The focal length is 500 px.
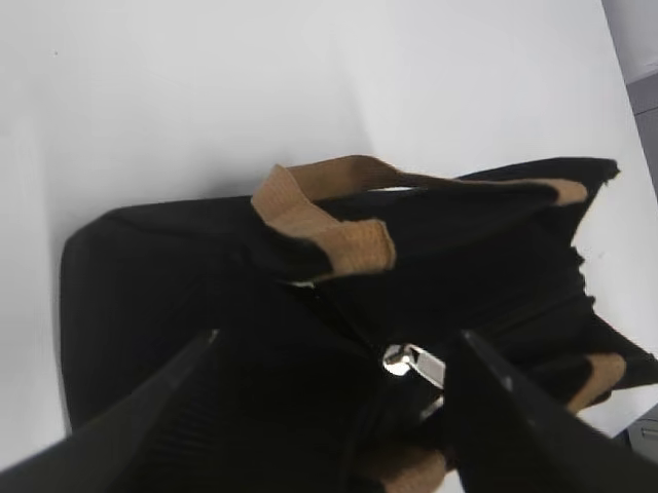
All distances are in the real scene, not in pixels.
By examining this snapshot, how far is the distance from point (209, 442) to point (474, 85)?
434mm

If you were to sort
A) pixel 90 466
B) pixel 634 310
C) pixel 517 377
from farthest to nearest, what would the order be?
pixel 634 310 → pixel 517 377 → pixel 90 466

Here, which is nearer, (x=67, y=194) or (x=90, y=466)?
(x=90, y=466)

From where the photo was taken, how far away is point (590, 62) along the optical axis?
565 millimetres

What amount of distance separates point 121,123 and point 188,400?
25.9cm

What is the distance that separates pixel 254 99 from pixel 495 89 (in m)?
0.25

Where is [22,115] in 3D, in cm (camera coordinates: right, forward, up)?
(-17.1, 28.1, 6.4)

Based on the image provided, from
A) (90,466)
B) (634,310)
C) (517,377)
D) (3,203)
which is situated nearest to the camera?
(90,466)

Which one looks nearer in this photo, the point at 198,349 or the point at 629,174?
the point at 198,349

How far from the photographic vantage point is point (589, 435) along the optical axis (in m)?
0.08

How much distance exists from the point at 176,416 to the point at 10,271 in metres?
0.23

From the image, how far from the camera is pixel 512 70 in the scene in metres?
0.50

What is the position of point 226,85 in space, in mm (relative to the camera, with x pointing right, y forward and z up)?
(-72, 346, 100)

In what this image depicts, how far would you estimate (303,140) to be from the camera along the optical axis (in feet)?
1.21

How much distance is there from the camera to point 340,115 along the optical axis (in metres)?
0.39

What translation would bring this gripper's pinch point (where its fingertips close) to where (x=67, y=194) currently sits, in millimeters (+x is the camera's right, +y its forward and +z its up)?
(-151, 166, 54)

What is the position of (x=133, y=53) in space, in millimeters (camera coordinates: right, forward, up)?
(-124, 317, 111)

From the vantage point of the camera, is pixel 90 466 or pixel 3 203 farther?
pixel 3 203

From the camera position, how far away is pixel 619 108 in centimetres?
58.0

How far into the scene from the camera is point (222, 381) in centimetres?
11.1

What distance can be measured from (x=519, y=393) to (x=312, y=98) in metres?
0.32

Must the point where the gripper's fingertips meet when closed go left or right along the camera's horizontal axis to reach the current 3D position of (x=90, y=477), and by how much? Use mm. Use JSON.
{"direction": "left", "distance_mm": 32}

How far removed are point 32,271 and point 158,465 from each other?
238mm

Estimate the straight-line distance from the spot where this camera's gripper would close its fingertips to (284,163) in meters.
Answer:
0.25

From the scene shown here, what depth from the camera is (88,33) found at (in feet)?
1.00

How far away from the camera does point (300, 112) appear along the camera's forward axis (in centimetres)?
37.2

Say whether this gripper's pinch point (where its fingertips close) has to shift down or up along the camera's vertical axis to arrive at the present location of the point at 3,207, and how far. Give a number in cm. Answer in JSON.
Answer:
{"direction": "up", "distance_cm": 4.5}
